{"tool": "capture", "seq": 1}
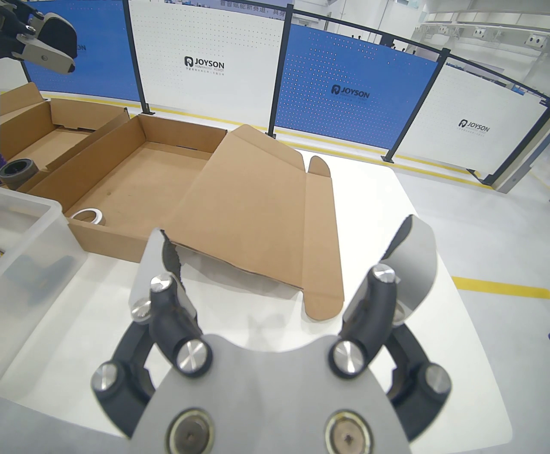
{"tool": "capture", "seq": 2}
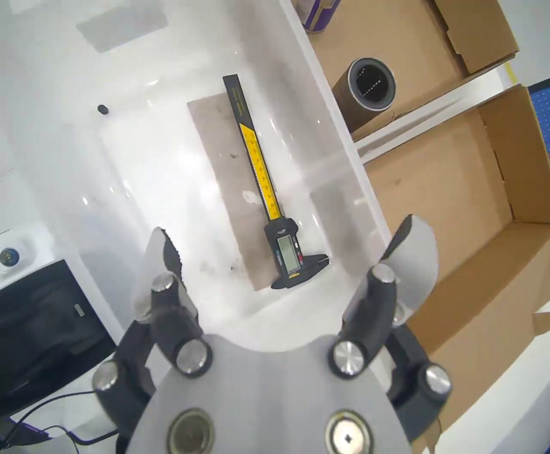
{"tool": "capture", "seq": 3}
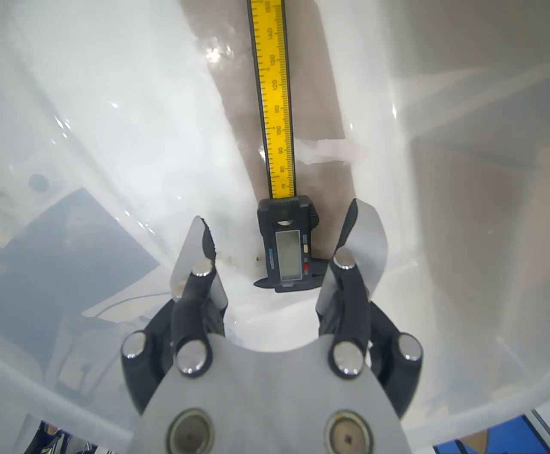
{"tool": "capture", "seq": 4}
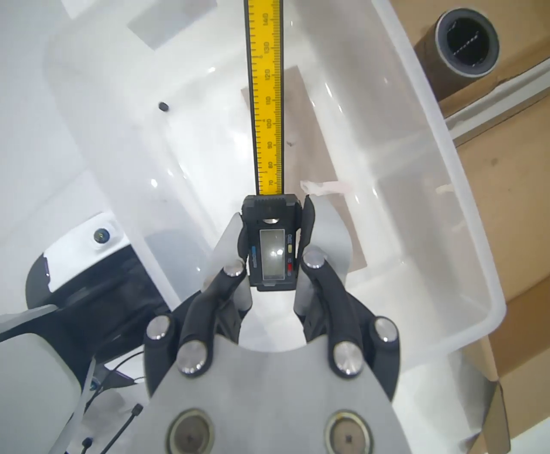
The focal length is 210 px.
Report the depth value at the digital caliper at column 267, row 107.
0.10 meters.
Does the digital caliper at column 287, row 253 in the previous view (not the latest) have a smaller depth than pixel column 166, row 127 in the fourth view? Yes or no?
Yes.
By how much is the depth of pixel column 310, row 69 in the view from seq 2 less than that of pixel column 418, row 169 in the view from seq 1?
2.21 meters.
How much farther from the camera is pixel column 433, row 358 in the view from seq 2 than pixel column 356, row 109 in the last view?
0.03 meters.
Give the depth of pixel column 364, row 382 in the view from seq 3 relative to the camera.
0.05 meters.
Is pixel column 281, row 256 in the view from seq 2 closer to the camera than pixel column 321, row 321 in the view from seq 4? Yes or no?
No.
